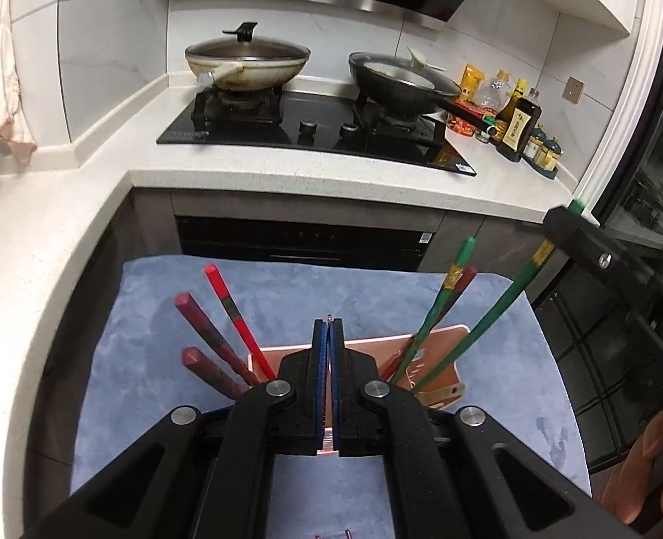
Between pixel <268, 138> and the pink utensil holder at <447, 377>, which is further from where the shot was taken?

Of the pink utensil holder at <447, 377> and pixel <268, 138>, the more remote from the camera is pixel <268, 138>.

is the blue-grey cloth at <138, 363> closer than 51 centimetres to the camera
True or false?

true

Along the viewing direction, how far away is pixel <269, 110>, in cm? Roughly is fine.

The distance between the lens and pixel <269, 110> is 70 centimetres.

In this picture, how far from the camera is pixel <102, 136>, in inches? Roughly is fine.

Pixel <102, 136> sits 20 inches from the camera.

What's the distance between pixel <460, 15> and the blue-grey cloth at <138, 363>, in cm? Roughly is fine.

The real-world distance between pixel <460, 15> and the blue-grey cloth at <138, 363> is approximately 129 centimetres.

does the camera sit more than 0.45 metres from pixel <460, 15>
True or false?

true

